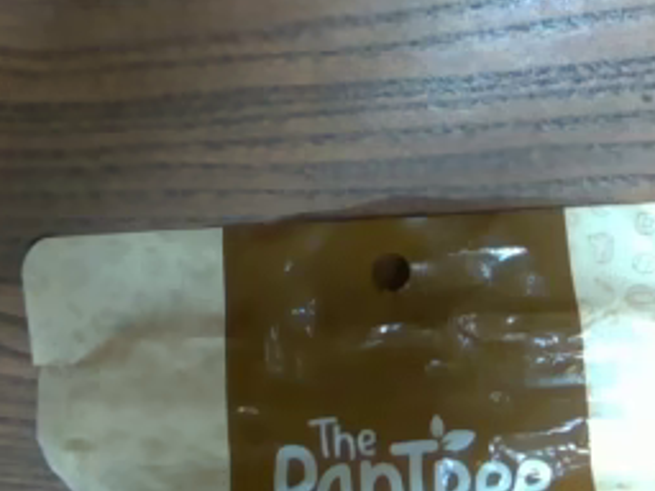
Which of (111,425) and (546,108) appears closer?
(546,108)

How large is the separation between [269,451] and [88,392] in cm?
4.8

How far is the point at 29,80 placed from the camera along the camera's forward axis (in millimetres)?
163

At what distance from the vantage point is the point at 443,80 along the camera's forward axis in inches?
6.41

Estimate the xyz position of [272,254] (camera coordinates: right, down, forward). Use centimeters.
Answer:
(-1.2, 0.2, 17.2)

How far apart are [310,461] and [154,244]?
5.5 cm

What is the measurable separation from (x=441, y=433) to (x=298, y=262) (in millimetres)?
43

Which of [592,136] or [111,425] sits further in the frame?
[111,425]

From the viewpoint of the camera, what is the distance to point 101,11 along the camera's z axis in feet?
0.52

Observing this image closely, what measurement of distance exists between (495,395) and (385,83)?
0.210ft

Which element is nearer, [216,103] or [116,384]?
[216,103]

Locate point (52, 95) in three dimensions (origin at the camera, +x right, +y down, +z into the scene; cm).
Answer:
(-5.6, -3.0, 16.4)

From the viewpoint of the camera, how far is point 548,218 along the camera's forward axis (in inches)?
6.75

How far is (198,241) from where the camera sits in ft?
0.57

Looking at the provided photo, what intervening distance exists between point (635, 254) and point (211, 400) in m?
0.09

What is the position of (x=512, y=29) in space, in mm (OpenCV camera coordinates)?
(35, -41, 159)

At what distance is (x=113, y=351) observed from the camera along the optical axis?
0.604 feet

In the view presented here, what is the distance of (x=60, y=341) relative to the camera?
7.21 inches

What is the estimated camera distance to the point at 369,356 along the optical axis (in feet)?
0.55

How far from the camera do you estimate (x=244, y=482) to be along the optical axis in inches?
6.59

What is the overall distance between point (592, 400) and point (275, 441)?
2.42 inches
